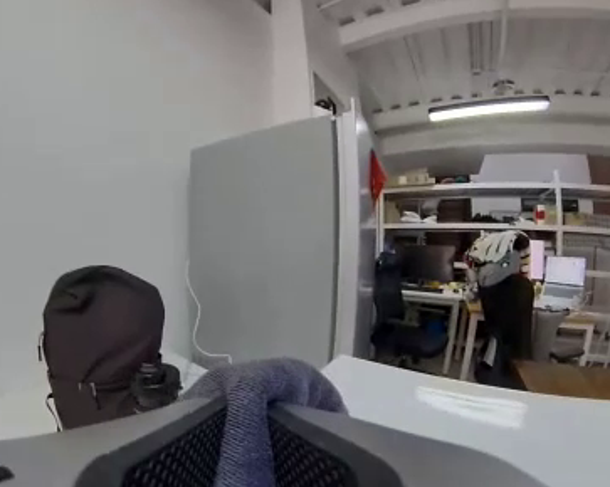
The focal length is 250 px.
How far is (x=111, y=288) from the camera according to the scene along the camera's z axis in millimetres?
406

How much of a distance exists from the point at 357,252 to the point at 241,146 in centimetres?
45.3

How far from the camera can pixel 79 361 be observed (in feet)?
1.050

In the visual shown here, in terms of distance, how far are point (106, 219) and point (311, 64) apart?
4.489 ft

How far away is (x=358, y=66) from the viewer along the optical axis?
2.287m

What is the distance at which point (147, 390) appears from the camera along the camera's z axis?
0.308m

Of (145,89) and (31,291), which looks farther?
(145,89)

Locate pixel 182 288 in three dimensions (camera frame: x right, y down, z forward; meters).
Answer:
(-0.452, 0.164, 0.853)

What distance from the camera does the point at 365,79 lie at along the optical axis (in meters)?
2.541

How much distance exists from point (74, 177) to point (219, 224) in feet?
1.530

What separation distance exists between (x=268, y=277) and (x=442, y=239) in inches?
115.31

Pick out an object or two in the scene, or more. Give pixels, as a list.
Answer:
- cloth (249,474)

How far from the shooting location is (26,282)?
0.407 m

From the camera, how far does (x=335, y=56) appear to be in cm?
169.6

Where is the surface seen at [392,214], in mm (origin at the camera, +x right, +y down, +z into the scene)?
(1076, -364, 3157)

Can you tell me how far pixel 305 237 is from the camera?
25.94 inches

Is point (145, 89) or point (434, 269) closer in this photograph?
point (145, 89)

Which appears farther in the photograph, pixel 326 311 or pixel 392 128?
pixel 392 128
